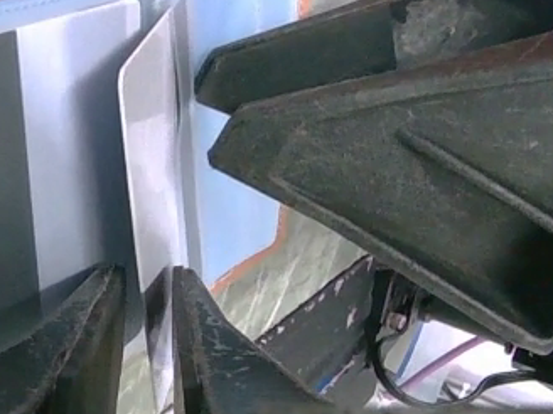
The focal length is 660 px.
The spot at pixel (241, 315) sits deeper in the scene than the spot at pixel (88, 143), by 11.5cm.
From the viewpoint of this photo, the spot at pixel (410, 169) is 13.6cm away.
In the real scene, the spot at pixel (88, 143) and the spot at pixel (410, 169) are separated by 6.4cm, point to point.
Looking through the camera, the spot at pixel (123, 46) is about 12.8cm away.
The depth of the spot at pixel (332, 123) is 12.9cm.
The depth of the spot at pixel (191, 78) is 15.7cm.
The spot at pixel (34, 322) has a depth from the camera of 12.6cm.
